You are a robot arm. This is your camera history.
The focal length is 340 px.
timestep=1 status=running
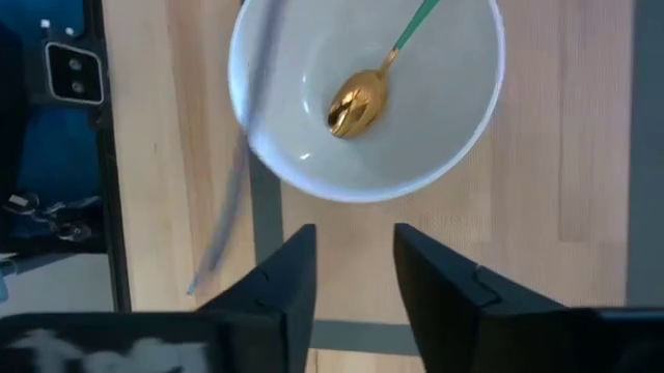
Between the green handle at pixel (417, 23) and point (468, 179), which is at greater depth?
Point (468, 179).

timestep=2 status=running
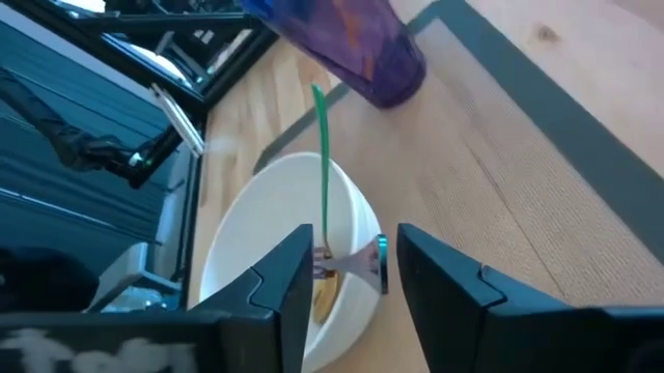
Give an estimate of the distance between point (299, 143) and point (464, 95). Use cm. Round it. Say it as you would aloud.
Nineteen centimetres.

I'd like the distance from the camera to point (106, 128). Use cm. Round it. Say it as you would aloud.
Two hundred eighty-nine centimetres.

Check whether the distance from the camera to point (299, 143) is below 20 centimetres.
No.

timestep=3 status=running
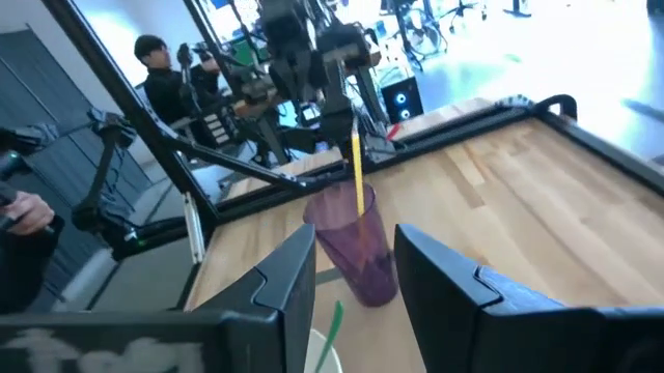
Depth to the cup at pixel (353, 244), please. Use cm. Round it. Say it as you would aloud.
Thirty-eight centimetres.

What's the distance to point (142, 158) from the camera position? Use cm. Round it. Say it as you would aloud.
Three hundred sixty-three centimetres.

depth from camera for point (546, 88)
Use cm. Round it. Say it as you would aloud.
Two hundred thirty-two centimetres.

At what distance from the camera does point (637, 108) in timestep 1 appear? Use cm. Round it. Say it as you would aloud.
Twenty-two centimetres.

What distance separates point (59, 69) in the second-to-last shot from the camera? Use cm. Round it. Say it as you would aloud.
Two hundred eighty-three centimetres.

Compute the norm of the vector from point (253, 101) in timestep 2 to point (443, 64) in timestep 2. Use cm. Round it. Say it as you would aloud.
Thirty-three centimetres.

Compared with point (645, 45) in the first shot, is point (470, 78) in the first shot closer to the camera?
Yes.

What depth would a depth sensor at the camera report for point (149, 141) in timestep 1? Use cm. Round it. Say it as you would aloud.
Thirty centimetres.

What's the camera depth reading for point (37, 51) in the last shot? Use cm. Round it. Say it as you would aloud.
Two hundred eighty-four centimetres.

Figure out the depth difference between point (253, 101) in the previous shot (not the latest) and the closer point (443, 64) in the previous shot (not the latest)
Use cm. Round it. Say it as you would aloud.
Twenty-four centimetres.

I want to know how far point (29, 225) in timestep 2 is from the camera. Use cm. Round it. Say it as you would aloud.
Two hundred fifteen centimetres.

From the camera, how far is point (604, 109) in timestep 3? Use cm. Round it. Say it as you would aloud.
One hundred ninety-two centimetres.

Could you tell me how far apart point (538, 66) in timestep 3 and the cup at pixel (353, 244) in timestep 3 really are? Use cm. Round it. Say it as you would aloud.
Two hundred ninety-five centimetres.

